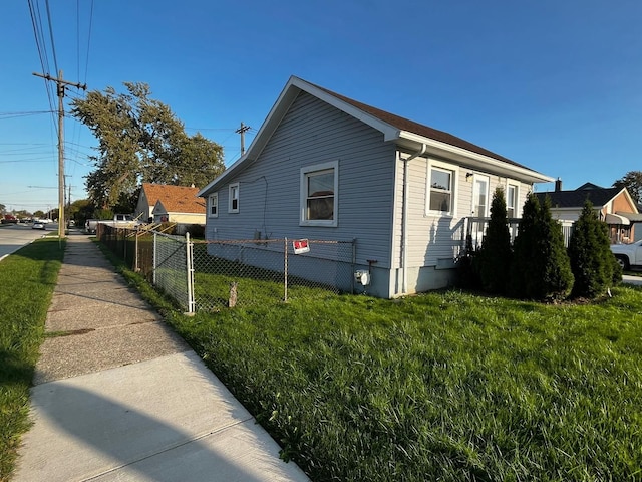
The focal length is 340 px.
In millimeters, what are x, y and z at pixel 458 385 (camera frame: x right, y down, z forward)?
(1207, 1260, 3008)

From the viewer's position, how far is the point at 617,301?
6.45m

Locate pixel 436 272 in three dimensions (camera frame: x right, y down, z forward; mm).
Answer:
(2583, 704, 7660)

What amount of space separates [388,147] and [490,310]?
3.47 meters

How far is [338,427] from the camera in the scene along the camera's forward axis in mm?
2447

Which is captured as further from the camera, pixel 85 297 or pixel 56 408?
pixel 85 297

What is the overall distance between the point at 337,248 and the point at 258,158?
4.90 metres

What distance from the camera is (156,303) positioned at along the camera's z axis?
6.10 meters

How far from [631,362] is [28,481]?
517 cm

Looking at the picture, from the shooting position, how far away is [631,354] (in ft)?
12.2

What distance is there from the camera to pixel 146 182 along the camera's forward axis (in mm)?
43812

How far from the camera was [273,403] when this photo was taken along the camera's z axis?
9.34ft

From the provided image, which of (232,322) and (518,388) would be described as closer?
(518,388)

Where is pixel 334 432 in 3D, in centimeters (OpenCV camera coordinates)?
(9, 133, 239)

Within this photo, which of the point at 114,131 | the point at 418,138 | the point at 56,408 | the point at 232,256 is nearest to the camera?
the point at 56,408

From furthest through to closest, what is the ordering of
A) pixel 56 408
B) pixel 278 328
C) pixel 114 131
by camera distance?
pixel 114 131 > pixel 278 328 > pixel 56 408

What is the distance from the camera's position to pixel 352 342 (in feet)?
13.2

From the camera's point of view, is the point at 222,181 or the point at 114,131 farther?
the point at 114,131

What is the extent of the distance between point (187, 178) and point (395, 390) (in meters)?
47.7

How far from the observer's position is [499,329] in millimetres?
4691

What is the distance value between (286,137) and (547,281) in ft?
23.5

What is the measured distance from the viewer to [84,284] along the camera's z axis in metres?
8.15

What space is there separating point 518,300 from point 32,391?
23.6ft
